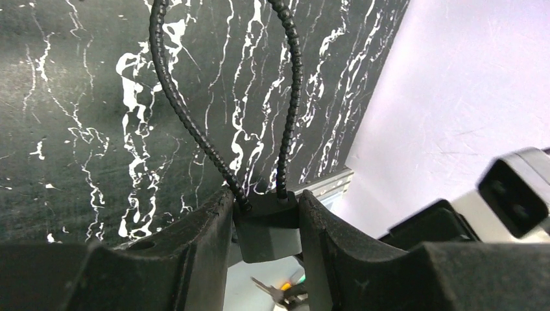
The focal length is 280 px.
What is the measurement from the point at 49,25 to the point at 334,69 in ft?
1.277

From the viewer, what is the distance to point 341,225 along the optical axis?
90 mm

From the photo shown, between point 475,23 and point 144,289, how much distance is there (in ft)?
2.232

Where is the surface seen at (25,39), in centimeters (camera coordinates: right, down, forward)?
(-16.3, -7.9, 18.4)

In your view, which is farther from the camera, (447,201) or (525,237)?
(447,201)

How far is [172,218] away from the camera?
0.362m

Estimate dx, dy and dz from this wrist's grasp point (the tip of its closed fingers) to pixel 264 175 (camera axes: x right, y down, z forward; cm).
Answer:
(-0.7, 1.2, 32.0)

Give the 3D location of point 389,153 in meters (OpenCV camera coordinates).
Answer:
(0.287, -0.010, 0.670)

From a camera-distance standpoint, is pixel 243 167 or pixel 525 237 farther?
pixel 243 167

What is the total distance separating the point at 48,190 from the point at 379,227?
697 millimetres

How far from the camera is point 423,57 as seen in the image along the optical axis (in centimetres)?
58.4

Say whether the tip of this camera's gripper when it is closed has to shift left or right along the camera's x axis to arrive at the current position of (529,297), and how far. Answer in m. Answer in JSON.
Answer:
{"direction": "right", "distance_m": 0.030}

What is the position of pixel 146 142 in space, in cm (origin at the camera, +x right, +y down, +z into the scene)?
(-12.5, -1.6, 28.5)

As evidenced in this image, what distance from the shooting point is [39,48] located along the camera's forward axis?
192 millimetres

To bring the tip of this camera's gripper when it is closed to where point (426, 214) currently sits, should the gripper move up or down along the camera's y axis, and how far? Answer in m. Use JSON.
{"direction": "down", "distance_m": 0.021}

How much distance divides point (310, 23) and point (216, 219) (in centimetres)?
35.4

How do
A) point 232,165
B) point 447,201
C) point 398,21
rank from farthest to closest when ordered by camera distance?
point 398,21
point 232,165
point 447,201

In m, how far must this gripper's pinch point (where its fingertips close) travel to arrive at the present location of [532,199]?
0.147

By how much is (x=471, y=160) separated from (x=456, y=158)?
0.026 metres

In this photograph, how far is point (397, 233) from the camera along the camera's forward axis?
19.4cm

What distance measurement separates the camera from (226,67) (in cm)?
31.2

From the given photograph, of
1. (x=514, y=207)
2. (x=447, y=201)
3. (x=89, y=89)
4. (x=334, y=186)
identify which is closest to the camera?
(x=514, y=207)

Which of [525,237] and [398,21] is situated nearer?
[525,237]

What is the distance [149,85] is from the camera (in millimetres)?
259

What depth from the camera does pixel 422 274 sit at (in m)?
0.034

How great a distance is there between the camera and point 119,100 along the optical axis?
0.245 m

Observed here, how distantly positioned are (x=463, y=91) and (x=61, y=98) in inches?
25.38
